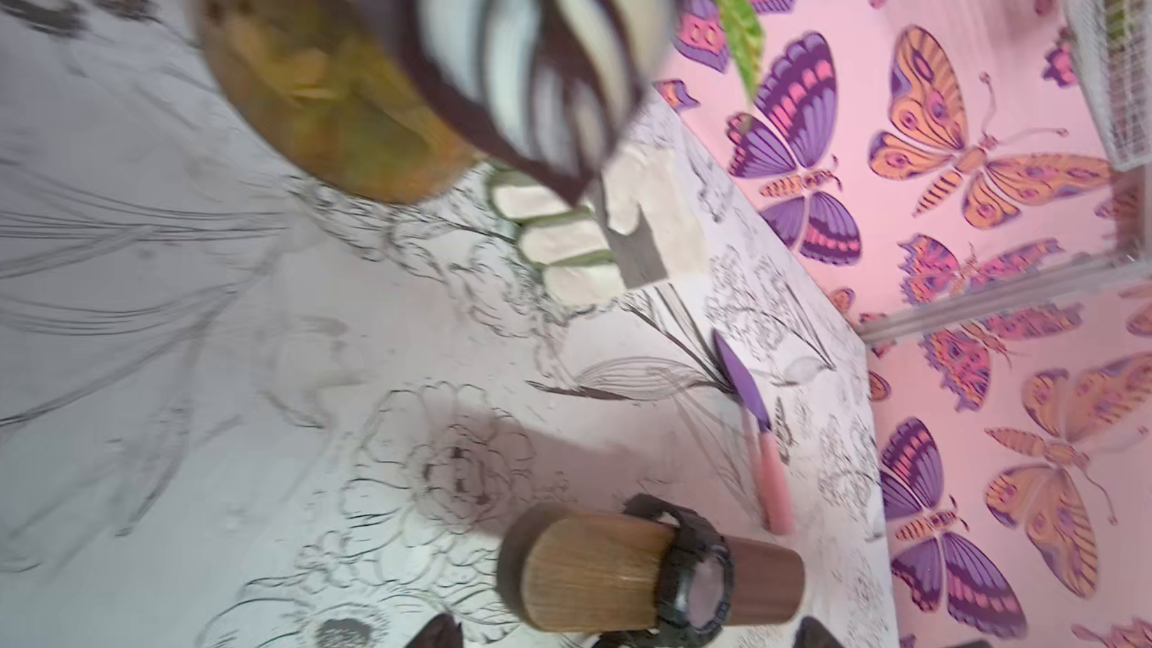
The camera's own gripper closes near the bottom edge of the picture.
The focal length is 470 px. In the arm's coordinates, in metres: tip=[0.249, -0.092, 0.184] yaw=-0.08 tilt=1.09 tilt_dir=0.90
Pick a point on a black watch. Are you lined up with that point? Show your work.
Black watch: at (695, 584)
Where the gripper would land, going straight down: (340, 602)
Offset right in the image ≈ 0.133 m
Offset up in the image ≈ 0.005 m
Image right, in the arm's axes = (cos(yaw), sin(yaw)) = (cos(-0.08), sin(-0.08)) = (0.997, -0.080)
Image up, in the arm's axes = (-sin(yaw), cos(yaw)) = (0.080, 0.997)
Move = offset right × image right + offset up × image up = 0.133 × (0.997, -0.080) + 0.005 × (0.080, 0.997) = (0.133, -0.006) m
Target = tip + move = (0.249, -0.092) + (0.133, -0.006) = (0.382, -0.098) m
Length of the move = √(0.133² + (-0.006)²) = 0.133 m
Lined up (within 0.02 m)? 0.133 ≥ 0.02, so no
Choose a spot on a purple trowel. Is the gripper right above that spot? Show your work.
Purple trowel: at (774, 487)
Where the gripper would land, going straight down: (340, 602)
Offset right in the image ≈ 0.384 m
Offset up in the image ≈ 0.083 m
Image right, in the arm's axes = (cos(yaw), sin(yaw)) = (cos(-0.08), sin(-0.08)) = (0.997, -0.080)
Image up, in the arm's axes = (-sin(yaw), cos(yaw)) = (0.080, 0.997)
Move = offset right × image right + offset up × image up = 0.384 × (0.997, -0.080) + 0.083 × (0.080, 0.997) = (0.389, 0.052) m
Target = tip + move = (0.249, -0.092) + (0.389, 0.052) = (0.638, -0.040) m
Length of the move = √(0.389² + 0.052²) = 0.392 m
Lined up (within 0.02 m)? 0.392 ≥ 0.02, so no
